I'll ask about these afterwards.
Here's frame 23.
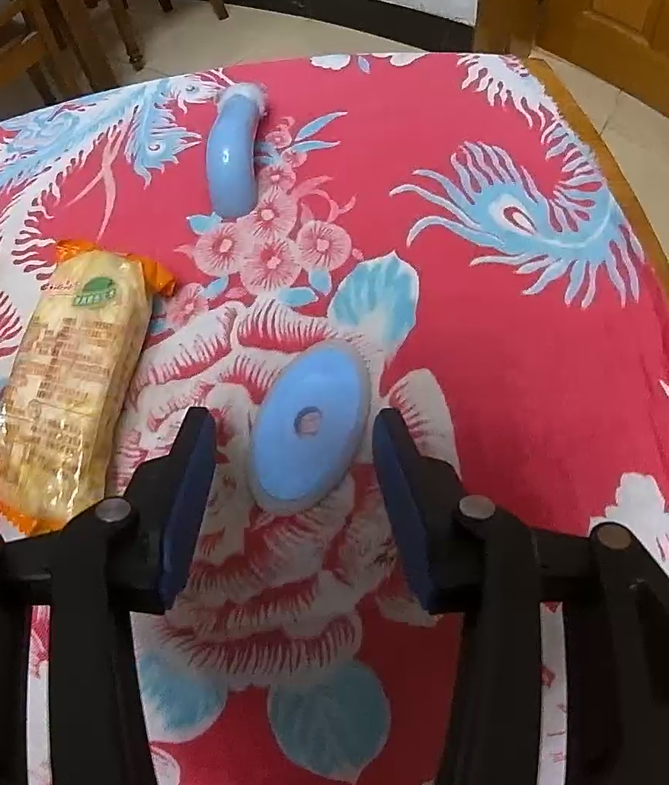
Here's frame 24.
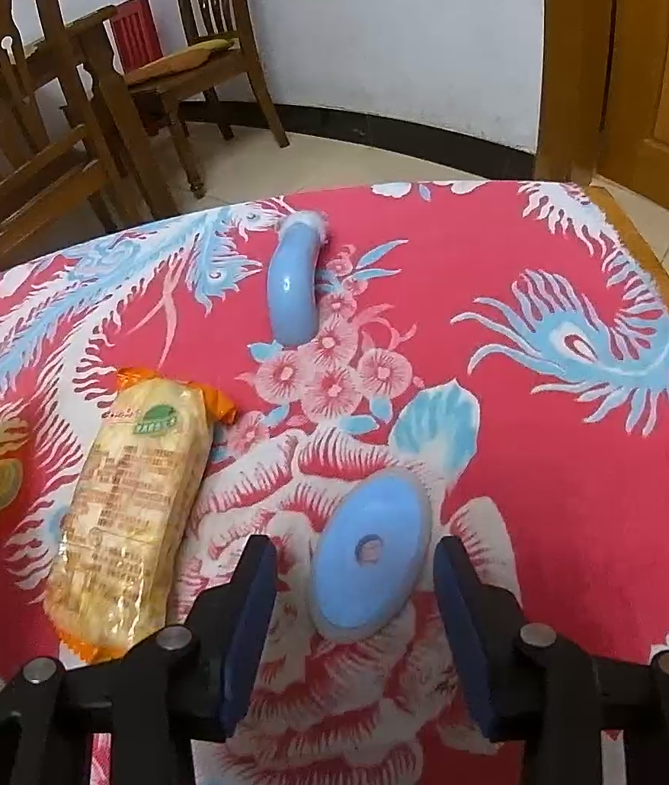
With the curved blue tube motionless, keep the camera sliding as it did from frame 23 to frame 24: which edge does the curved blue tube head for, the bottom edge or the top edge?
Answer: The bottom edge.
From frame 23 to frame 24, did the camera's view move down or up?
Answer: Up.
